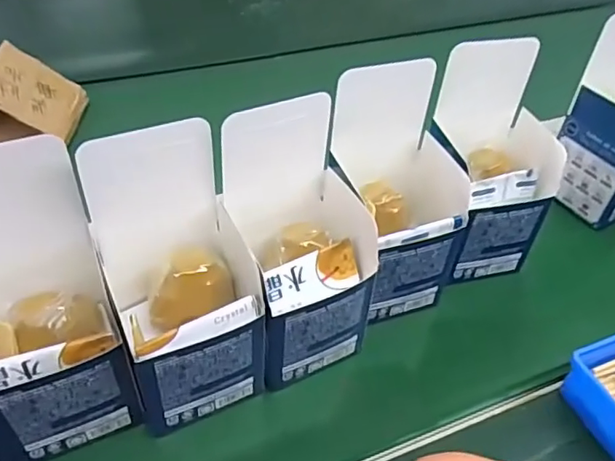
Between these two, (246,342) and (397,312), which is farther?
(397,312)

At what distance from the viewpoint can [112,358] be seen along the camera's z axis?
1.071 ft

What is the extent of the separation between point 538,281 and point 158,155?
19.36 inches

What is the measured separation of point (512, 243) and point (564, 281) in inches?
8.65

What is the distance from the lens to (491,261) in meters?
0.484

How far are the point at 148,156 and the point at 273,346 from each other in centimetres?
14.5

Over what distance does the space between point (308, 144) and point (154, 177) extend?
10.4 cm

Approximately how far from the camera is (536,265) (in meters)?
0.655

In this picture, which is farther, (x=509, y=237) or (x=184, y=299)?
(x=509, y=237)

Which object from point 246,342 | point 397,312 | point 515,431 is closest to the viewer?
point 246,342

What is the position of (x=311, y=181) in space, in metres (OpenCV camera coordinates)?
(0.003, -0.035, 0.400)

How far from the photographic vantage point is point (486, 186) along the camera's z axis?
0.445 m

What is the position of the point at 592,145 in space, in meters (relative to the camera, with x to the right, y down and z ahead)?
(0.266, -0.080, 0.524)

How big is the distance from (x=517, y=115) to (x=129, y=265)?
0.341 m

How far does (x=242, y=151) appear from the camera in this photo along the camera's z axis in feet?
1.156

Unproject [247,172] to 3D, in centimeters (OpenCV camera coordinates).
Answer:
(-4.0, -3.8, 36.3)

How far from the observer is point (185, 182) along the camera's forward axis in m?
0.353

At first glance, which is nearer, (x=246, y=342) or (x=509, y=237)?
(x=246, y=342)

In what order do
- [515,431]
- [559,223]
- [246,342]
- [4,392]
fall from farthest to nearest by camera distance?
[559,223] > [515,431] > [246,342] > [4,392]

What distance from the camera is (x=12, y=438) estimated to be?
33.4 centimetres

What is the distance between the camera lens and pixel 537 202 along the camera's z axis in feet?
1.460

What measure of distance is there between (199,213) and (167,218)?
0.068 feet

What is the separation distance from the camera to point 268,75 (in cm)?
75.4
